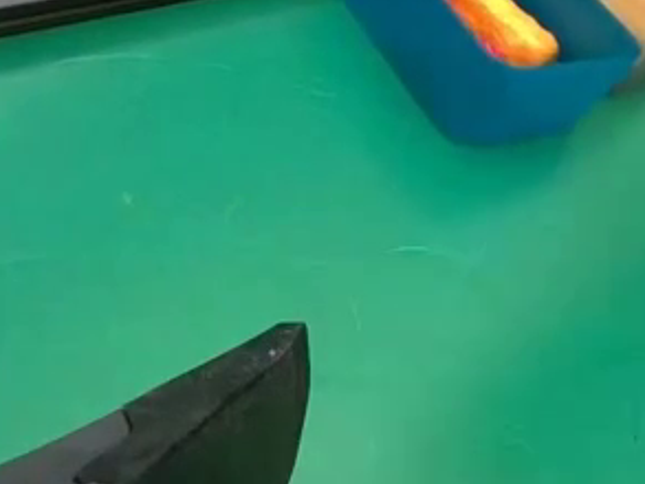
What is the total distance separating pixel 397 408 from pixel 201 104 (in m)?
0.184

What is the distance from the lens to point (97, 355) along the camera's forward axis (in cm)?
28.1

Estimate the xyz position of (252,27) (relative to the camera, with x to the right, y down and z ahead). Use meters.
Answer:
(-0.039, -0.124, 0.424)

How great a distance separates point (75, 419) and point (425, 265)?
0.166m

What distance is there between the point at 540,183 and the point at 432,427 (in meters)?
0.181

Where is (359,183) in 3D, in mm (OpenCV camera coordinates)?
(20, -30, 370)

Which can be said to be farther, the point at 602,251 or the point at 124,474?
the point at 602,251

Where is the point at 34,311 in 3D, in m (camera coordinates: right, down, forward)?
(-0.106, 0.026, 0.287)

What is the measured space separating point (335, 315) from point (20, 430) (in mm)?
125

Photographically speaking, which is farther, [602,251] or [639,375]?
[602,251]

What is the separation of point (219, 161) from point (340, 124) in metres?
0.075

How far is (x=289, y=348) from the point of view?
4.09 inches

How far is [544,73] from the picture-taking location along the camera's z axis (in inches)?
14.30

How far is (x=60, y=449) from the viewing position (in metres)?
0.076

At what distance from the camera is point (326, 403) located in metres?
0.291

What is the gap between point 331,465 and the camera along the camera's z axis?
10.85 inches

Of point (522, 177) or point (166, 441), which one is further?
point (522, 177)

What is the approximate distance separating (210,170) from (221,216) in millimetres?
28

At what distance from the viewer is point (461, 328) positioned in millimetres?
329

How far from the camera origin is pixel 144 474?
0.072m

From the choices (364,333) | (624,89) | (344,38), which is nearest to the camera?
(364,333)

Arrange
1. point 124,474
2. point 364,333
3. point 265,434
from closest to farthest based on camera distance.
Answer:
1. point 124,474
2. point 265,434
3. point 364,333

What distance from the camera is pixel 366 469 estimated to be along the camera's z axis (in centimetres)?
27.7
